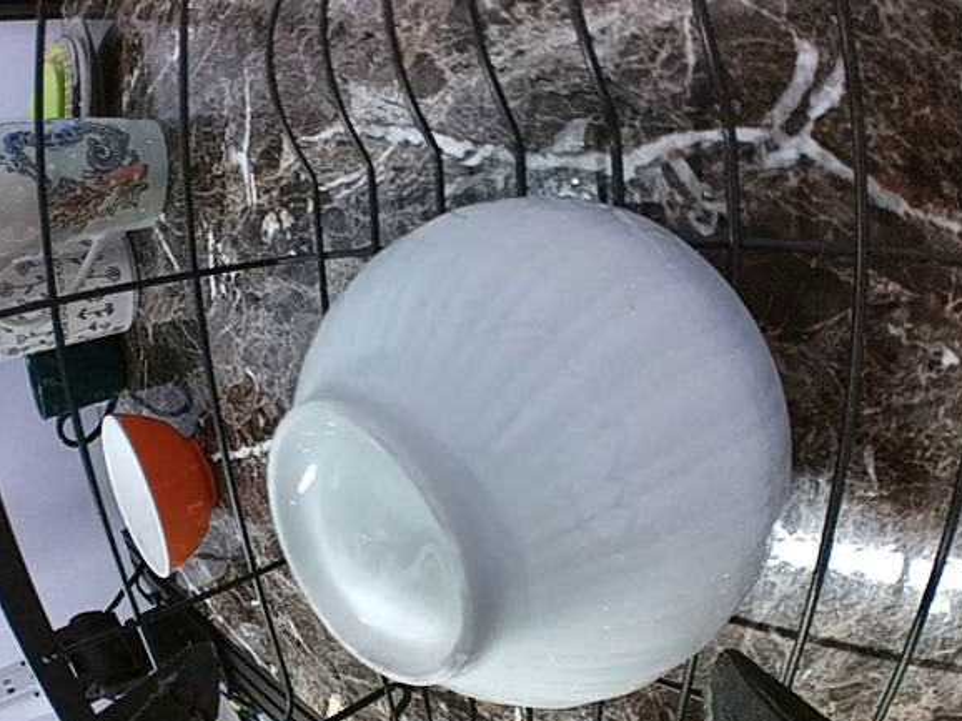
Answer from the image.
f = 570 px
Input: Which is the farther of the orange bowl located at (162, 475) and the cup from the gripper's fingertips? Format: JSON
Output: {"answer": "cup"}
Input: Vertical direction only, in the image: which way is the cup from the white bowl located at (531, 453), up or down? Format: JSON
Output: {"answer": "up"}
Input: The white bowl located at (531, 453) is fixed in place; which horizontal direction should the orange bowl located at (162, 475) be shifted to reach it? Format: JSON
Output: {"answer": "right"}
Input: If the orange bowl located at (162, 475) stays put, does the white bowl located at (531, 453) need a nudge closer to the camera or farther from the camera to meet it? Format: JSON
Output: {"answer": "farther"}
